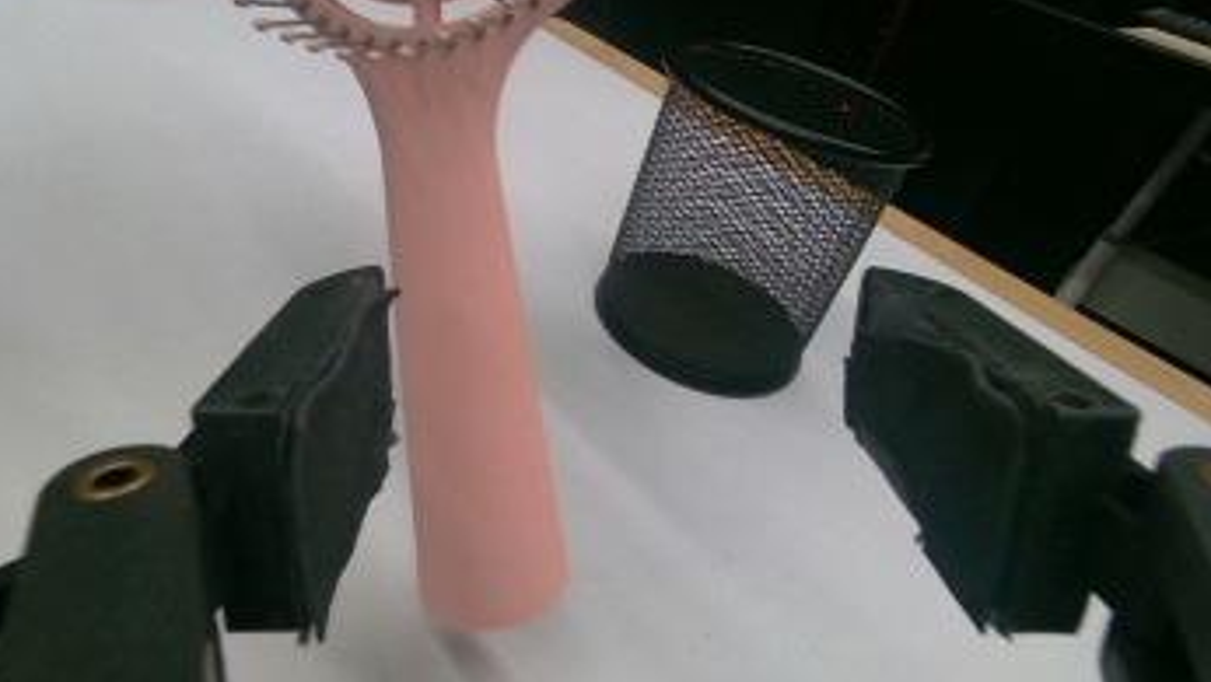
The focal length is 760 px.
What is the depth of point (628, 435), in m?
0.237
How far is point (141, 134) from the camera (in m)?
0.310
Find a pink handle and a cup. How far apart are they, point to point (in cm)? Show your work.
Pink handle: pixel (488, 519), depth ≈ 13.8 cm
Cup: pixel (785, 148), depth ≈ 21.8 cm
Gap in the image plane ≈ 11.2 cm
Depth gap = 21.8 − 13.8 = 8.0 cm
Total distance = √(gap in the image plane² + depth gap²) = √(11.2² + 8.0²) = 13.8 cm
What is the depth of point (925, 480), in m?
0.082
